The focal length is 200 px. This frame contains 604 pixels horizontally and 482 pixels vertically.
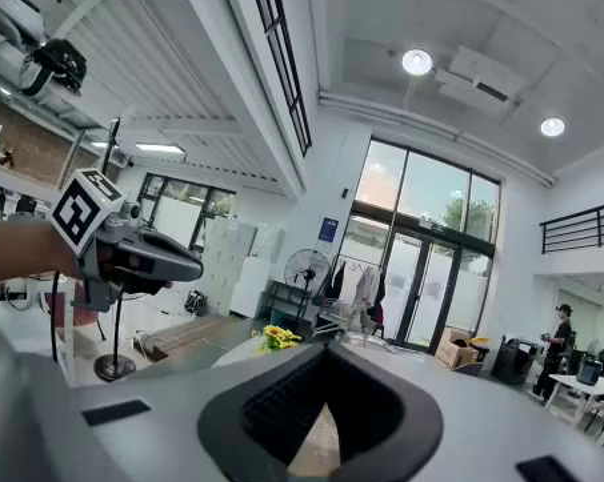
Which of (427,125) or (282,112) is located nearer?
(282,112)

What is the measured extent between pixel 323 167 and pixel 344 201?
90.3 centimetres

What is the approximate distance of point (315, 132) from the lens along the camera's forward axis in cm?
430.4

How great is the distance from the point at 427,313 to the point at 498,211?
10.228ft

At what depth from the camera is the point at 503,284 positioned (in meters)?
3.070

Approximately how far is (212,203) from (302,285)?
2.918 metres

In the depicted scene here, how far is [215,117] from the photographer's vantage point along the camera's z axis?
7.859 ft

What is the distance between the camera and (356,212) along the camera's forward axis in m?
4.104

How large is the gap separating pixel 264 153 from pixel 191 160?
2898mm

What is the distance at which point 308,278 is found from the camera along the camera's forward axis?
122.53 inches

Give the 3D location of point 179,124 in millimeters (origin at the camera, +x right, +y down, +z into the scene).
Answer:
(-1791, -1660, 2507)

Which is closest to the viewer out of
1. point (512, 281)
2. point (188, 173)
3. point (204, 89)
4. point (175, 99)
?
point (204, 89)

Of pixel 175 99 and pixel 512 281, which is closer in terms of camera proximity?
pixel 175 99

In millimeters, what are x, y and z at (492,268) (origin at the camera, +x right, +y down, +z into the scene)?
(4305, 602, 3378)

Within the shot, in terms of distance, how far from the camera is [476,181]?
12.431 feet

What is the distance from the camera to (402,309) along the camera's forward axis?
373.3 cm

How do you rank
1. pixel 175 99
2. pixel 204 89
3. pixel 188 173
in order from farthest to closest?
pixel 188 173, pixel 175 99, pixel 204 89

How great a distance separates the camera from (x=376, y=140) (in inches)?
170.76

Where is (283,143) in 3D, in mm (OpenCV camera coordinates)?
(-276, -1341, 2639)

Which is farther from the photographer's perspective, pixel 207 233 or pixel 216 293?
pixel 207 233

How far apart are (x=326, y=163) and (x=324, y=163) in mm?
29

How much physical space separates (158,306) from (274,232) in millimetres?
2458

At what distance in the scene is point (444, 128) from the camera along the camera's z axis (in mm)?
3400
